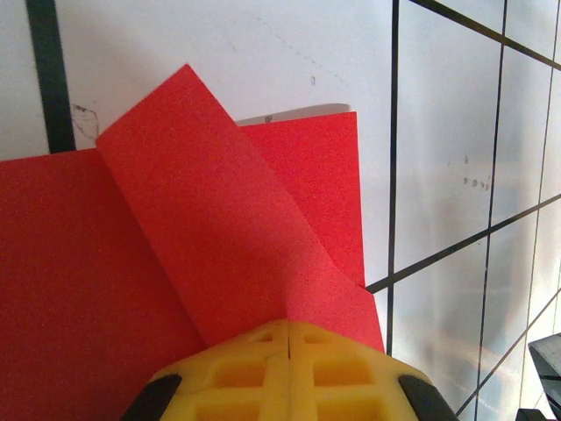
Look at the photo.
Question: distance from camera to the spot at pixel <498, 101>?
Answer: 18.0 centimetres.

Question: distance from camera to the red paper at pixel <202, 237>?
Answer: 6.9 centimetres.

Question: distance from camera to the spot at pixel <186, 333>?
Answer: 7.4 centimetres.

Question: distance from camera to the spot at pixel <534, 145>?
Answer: 23.0 centimetres.

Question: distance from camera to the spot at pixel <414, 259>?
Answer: 14.0 centimetres.

